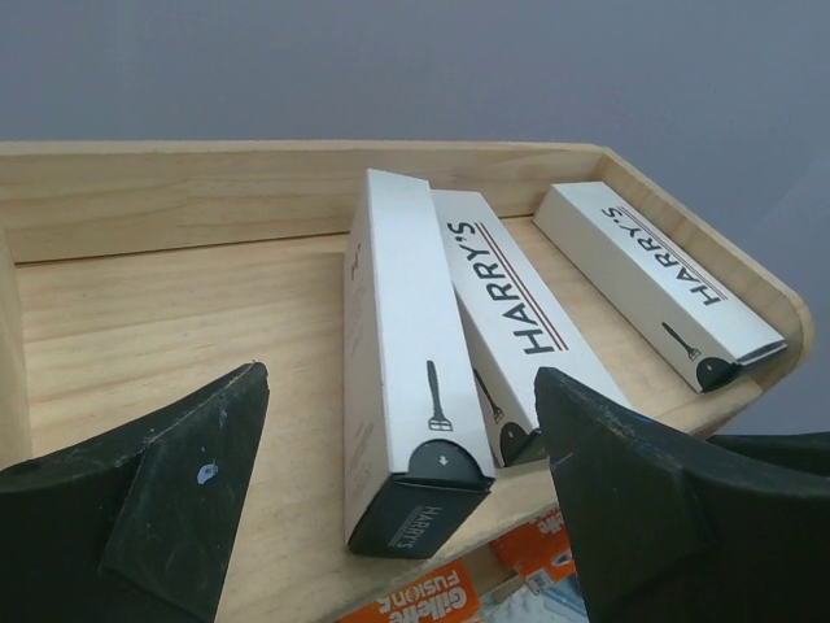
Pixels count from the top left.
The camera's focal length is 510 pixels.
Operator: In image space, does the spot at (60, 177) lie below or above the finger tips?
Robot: The spot at (60, 177) appears above the finger tips in the frame.
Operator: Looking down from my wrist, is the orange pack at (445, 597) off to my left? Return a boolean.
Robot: false
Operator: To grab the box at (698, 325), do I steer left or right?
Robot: Right, that's it.
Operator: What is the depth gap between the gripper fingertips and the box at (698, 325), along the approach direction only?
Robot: 0.098 m in the pointing direction.
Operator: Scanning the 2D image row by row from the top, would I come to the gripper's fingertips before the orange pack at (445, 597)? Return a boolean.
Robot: True.
